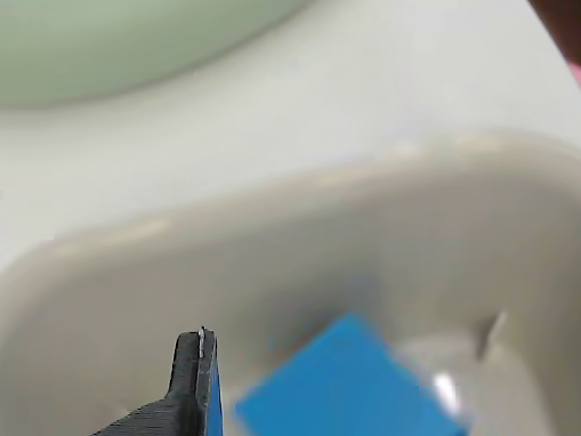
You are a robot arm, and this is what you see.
How far away from the viewer does the spot at pixel 427,98 sit? Give it in m. Reply in plain English.
Answer:
From the lens, the spot at pixel 427,98 is about 0.314 m away.
How far into the scene is the spot at pixel 513,11, counting from the camera? Give it in m. Reply in plain English.
Answer:
From where the picture was taken, the spot at pixel 513,11 is about 0.335 m away.
depth of the spot at pixel 419,112
Give it in m. Reply in plain English.
Answer:
Measured from the camera, the spot at pixel 419,112 is 0.311 m away.
